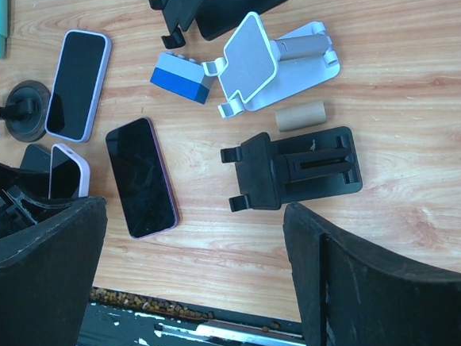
Question: to reach the white phone stand seen at [267, 70] do the jaws go right? (Y/N)
Answer: Y.

Question: to reach the white-edged phone seen at [68, 170] do the jaws go right? (Y/N)
Answer: N.

Question: How far forward of the tool tip is the white-edged phone seen at [68, 170], along the tool axis, in cm?
Answer: About 17.5 centimeters.

Question: What is the forward (approach-axis) distance from the jaw tips to the white phone stand seen at [267, 70], in cm?
Answer: About 17.6 centimeters.

